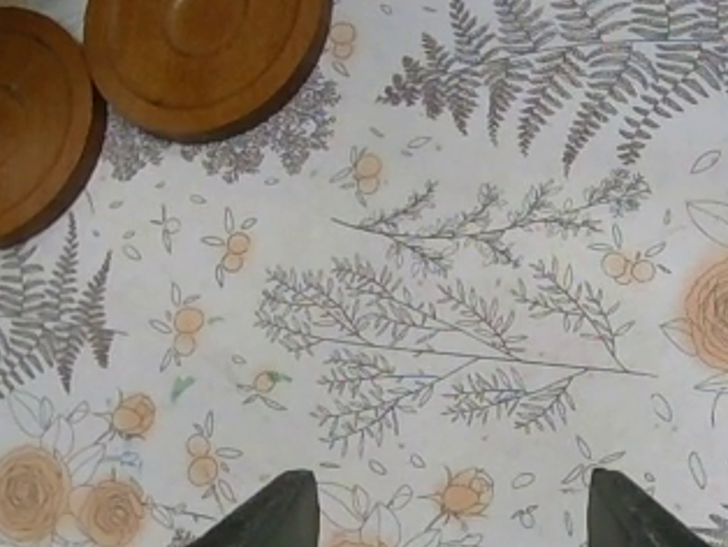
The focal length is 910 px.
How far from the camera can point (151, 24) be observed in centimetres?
40.9

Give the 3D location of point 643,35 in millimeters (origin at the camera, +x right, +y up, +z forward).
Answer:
(105, 89, 344)

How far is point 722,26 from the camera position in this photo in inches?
13.18

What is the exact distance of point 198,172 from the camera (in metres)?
0.392

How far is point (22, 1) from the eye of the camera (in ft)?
1.461

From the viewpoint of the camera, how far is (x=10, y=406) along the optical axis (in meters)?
0.392

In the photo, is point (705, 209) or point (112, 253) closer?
point (705, 209)

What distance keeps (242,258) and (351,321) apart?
5.5 centimetres

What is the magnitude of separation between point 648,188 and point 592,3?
0.079 meters

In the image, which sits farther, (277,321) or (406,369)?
(277,321)

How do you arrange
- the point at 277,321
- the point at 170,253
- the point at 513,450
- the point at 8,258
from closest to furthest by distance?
the point at 513,450 → the point at 277,321 → the point at 170,253 → the point at 8,258

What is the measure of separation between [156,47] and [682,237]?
0.232 metres

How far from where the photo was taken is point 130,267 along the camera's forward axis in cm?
39.0

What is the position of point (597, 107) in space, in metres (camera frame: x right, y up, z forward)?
(0.087, 0.062, 0.342)

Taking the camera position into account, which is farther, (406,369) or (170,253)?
(170,253)

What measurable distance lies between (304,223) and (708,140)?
15.6 cm

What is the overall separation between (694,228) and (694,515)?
0.333 ft

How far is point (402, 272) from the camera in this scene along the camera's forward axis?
1.149 ft

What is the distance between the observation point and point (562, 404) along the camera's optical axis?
0.317 metres

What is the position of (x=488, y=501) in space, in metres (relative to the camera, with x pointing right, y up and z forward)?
(0.044, -0.081, 0.316)

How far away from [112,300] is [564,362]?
189 millimetres

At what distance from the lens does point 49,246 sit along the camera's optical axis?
15.99 inches

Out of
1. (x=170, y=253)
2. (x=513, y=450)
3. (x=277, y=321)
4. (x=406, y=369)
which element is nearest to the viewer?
(x=513, y=450)
